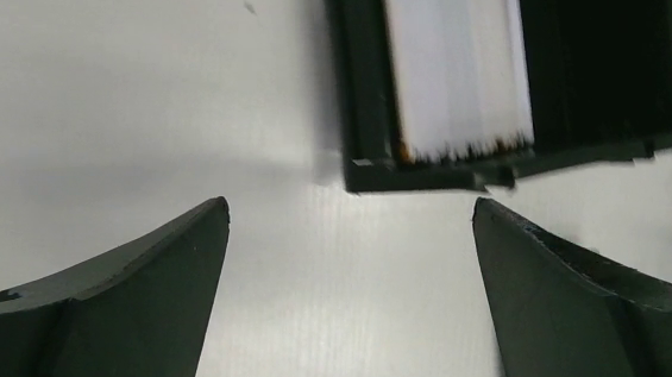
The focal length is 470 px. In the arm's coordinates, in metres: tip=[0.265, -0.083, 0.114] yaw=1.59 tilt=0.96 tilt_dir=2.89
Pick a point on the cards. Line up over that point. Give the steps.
Cards: pixel (457, 63)
Spot straight below the gripper: (277, 193)
Gap right in the image ≈ 0.068 m
Gap up in the image ≈ 0.061 m
Image right, in the arm's axes = (cos(yaw), sin(yaw)) = (cos(1.59), sin(1.59)) = (-0.019, 1.000)
Image up, in the arm's axes = (-sin(yaw), cos(yaw)) = (-1.000, -0.019)
Move = gap right × image right + gap up × image up = 0.068 × (-0.019, 1.000) + 0.061 × (-1.000, -0.019) = (-0.062, 0.067) m
New position = tip + move = (0.265, -0.083) + (-0.062, 0.067) = (0.203, -0.016) m
Distance to move = √((-0.062)² + 0.067²) = 0.091 m
Already lined up (within 0.02 m)? 0.091 ≥ 0.02, so no
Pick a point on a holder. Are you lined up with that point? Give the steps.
Holder: pixel (602, 39)
Spot straight below the gripper: (277, 193)
Gap right in the image ≈ 0.169 m
Gap up in the image ≈ 0.083 m
Image right, in the arm's axes = (cos(yaw), sin(yaw)) = (cos(1.59), sin(1.59)) = (-0.019, 1.000)
Image up, in the arm's axes = (-sin(yaw), cos(yaw)) = (-1.000, -0.019)
Move = gap right × image right + gap up × image up = 0.169 × (-0.019, 1.000) + 0.083 × (-1.000, -0.019) = (-0.086, 0.167) m
New position = tip + move = (0.265, -0.083) + (-0.086, 0.167) = (0.179, 0.084) m
Distance to move = √((-0.086)² + 0.167²) = 0.188 m
Lined up (within 0.02 m)? 0.188 ≥ 0.02, so no
